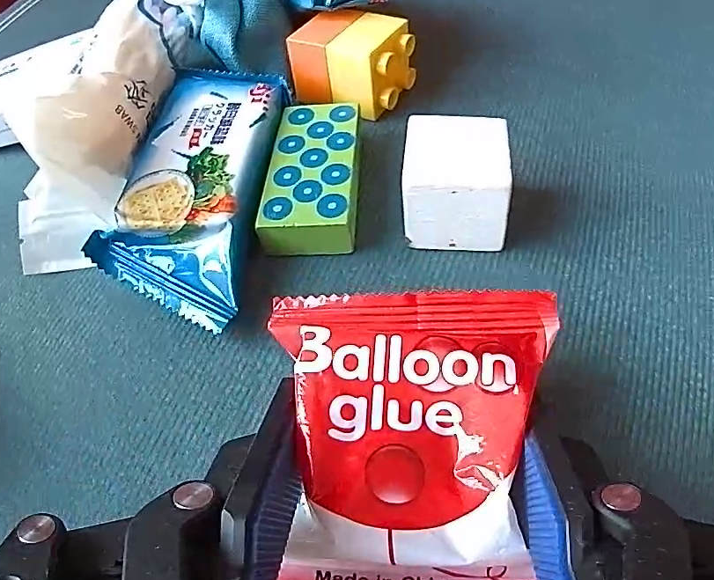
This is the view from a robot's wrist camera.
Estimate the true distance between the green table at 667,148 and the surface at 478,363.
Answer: 149 mm
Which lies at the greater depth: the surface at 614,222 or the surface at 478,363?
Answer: the surface at 614,222
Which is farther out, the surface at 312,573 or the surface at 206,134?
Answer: the surface at 206,134
